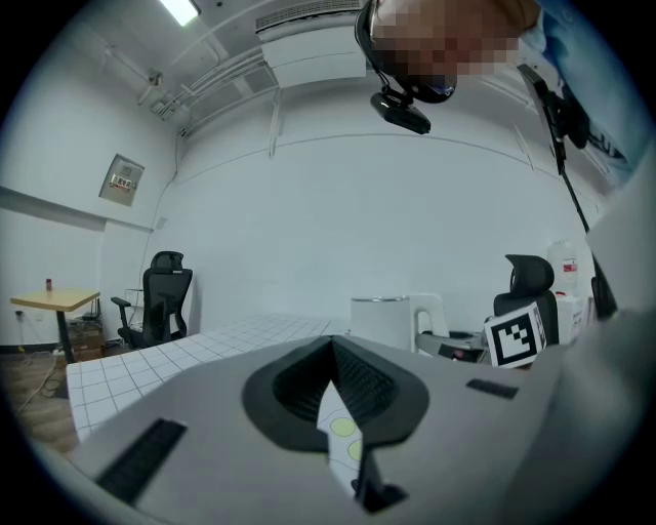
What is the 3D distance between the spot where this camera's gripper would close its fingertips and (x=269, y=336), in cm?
61.0

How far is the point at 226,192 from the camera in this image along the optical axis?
1126 millimetres

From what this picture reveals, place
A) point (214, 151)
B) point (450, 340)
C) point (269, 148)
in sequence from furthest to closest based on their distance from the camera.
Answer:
point (214, 151)
point (269, 148)
point (450, 340)

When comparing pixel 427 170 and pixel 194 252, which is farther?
pixel 194 252

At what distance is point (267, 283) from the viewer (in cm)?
98.3

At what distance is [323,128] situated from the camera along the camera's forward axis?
1.015 metres

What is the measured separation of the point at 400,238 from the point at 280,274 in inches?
30.65

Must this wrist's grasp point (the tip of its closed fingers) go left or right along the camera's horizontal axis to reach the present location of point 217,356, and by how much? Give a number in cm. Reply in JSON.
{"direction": "left", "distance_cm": 36.2}

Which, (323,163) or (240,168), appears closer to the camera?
(323,163)

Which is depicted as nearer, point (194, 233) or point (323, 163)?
point (323, 163)

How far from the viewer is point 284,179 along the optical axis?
3.365 ft

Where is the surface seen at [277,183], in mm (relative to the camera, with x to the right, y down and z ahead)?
(-403, -583, 1034)

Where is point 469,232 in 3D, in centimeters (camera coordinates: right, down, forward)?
(88.2, -18.8, 78.0)

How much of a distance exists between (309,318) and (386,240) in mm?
659

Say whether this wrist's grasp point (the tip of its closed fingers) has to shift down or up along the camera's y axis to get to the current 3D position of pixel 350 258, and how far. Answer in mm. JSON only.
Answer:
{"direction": "up", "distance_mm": 69}

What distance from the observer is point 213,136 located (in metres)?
1.271

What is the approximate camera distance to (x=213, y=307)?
105.7 cm

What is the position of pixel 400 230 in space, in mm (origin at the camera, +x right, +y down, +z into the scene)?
(408, -187, 863)

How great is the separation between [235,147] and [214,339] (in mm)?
1675

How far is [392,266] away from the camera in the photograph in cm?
85.7

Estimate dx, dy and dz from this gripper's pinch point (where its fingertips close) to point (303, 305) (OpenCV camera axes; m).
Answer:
(-0.180, 0.217, 0.819)

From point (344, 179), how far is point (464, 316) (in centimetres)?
116.8

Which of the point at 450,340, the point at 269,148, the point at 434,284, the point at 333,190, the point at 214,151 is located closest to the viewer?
the point at 450,340

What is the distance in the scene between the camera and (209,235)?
111.8 cm

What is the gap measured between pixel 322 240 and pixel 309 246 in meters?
0.092

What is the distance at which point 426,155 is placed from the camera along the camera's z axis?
0.855 m

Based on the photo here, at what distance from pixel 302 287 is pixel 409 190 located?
0.915m
